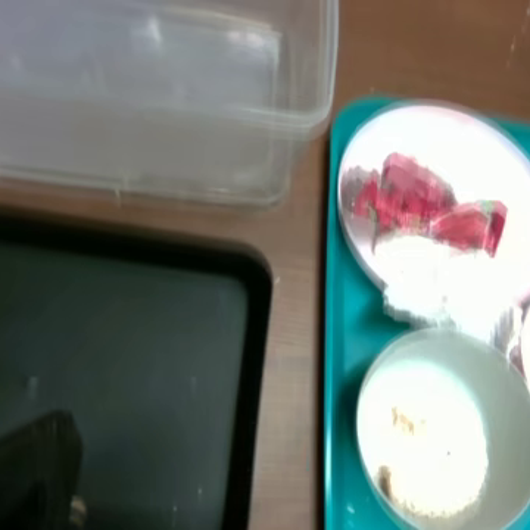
By how much should the gripper move forward to bring its tips level with the round pale plate located at <429, 131>, in cm? -> 34.6 cm.
How far is the red crinkled snack wrapper located at <405, 199> from where the fingertips are, in cm? -> 26.9 cm.
Relative to the TCP, is the round pale plate located at <429, 131> off to the right? -> Yes.
